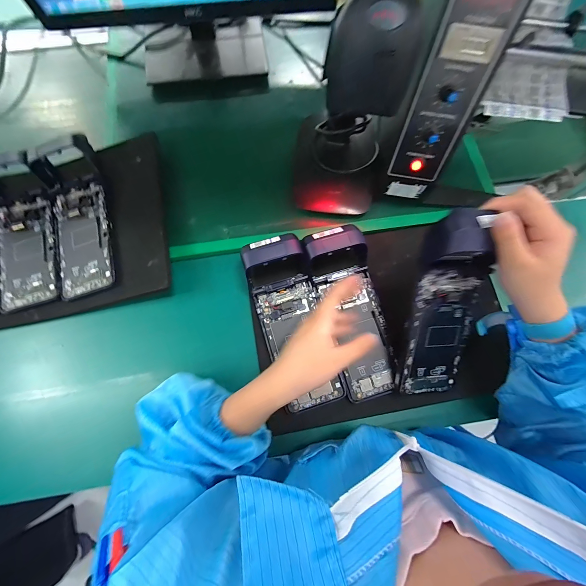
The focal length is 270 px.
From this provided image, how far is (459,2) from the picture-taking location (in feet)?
0.770

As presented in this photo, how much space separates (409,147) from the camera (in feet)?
1.076

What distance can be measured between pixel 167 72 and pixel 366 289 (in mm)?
517

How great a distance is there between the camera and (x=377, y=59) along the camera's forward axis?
201mm

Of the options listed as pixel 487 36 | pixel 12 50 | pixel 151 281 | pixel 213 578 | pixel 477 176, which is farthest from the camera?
pixel 12 50

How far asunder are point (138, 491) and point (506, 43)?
528 mm

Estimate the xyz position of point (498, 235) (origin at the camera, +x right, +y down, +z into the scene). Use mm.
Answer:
(180, -51, 234)

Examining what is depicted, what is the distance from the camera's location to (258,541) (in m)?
0.154

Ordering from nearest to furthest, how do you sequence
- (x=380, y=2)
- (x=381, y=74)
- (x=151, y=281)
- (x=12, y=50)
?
(x=380, y=2) < (x=381, y=74) < (x=151, y=281) < (x=12, y=50)

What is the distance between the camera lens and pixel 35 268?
1.206 ft

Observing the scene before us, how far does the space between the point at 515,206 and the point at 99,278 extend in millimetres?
471

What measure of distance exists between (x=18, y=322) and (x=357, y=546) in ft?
1.592

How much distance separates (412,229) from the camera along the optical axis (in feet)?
1.204

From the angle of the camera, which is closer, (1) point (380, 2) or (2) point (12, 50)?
(1) point (380, 2)

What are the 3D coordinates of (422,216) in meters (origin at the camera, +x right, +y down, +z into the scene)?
(0.173, -0.102, 0.355)

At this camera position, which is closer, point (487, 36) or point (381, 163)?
point (487, 36)

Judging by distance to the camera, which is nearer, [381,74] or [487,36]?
[381,74]

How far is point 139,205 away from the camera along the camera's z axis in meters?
0.373

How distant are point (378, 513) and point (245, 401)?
140mm

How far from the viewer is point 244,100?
48.7cm

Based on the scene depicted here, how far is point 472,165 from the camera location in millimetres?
444

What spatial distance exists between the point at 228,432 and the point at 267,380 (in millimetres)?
62

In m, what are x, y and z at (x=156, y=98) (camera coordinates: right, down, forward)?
(-0.243, -0.346, 0.475)
